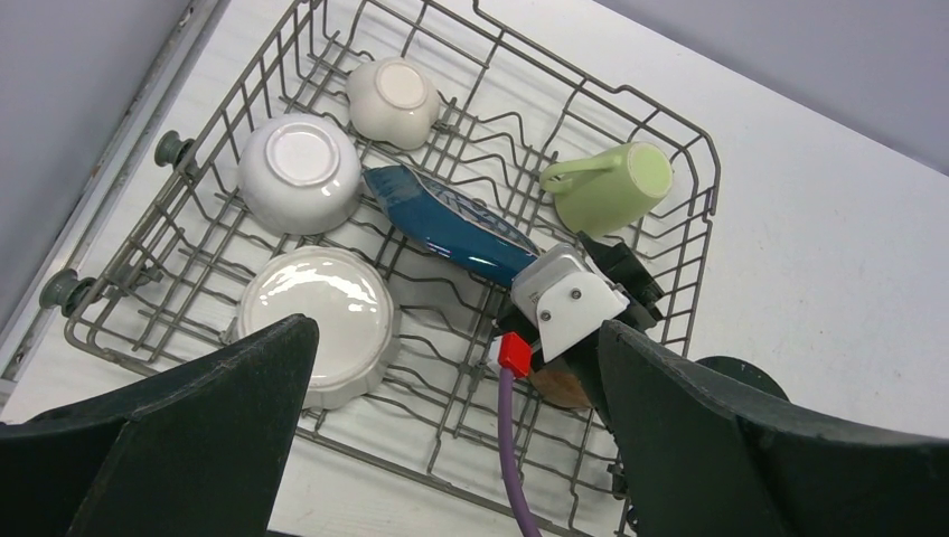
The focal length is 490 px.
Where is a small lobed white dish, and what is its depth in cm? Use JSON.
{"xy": [392, 101], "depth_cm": 46.3}
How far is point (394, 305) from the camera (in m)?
0.44
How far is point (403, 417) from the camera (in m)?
0.43
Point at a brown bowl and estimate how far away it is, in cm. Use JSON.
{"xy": [560, 386], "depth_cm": 44.1}
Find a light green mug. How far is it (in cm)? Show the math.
Pixel: (610, 185)
Edge pixels: (555, 207), (672, 171)
Span in pixels = sqrt((672 - 555)**2 + (207 - 171)**2) = 122 px
Actual span ~ 12.2 cm
Depth = focal length * actual span / span in pixels = 490 * 12.2 / 122 = 49.0 cm
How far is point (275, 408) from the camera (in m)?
0.12
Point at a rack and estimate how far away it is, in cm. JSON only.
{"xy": [470, 369], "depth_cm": 46.1}
